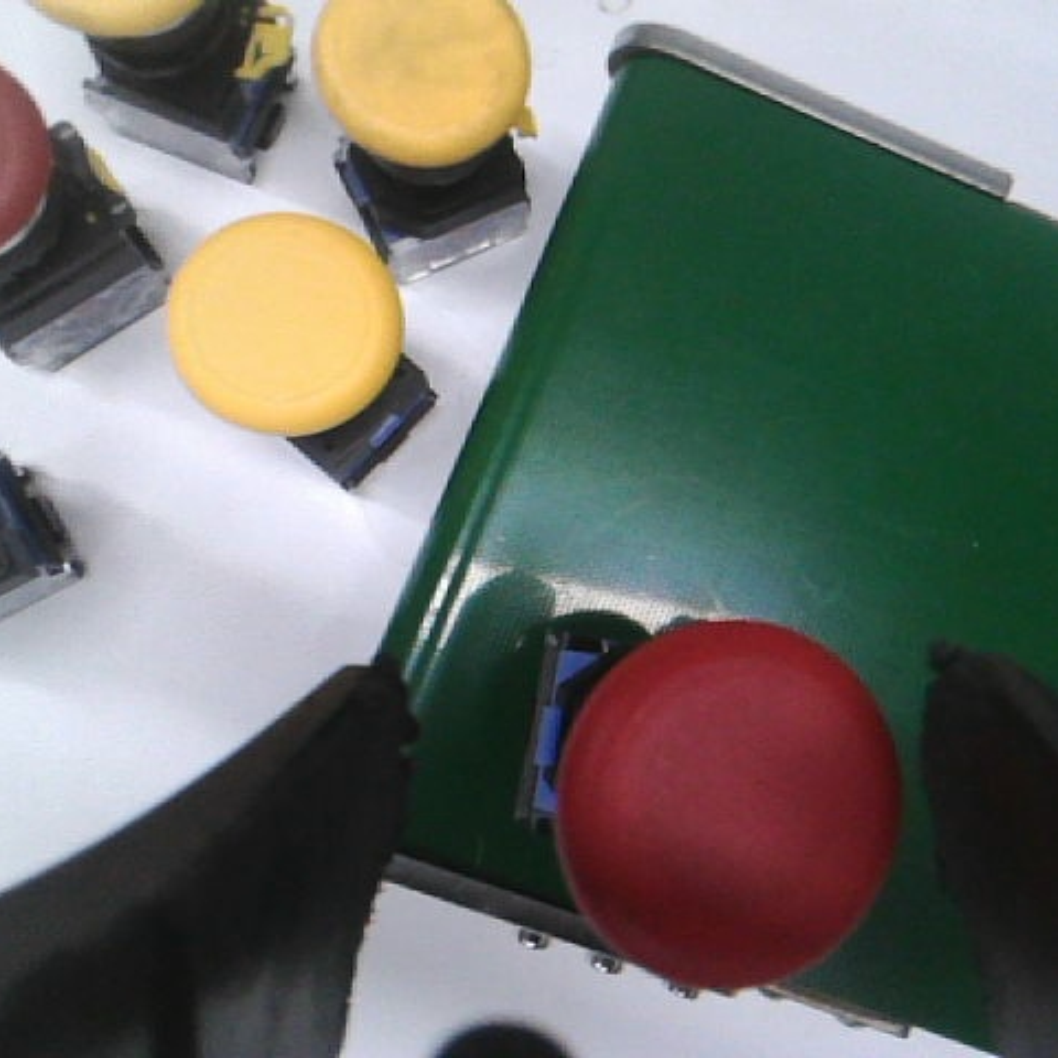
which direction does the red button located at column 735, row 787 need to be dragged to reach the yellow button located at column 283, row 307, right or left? Left
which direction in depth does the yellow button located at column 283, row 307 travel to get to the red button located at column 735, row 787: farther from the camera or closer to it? Closer
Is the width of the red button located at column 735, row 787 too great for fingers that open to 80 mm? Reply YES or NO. NO
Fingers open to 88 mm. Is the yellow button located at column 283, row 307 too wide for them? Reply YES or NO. NO
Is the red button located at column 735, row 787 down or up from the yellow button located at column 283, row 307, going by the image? Down
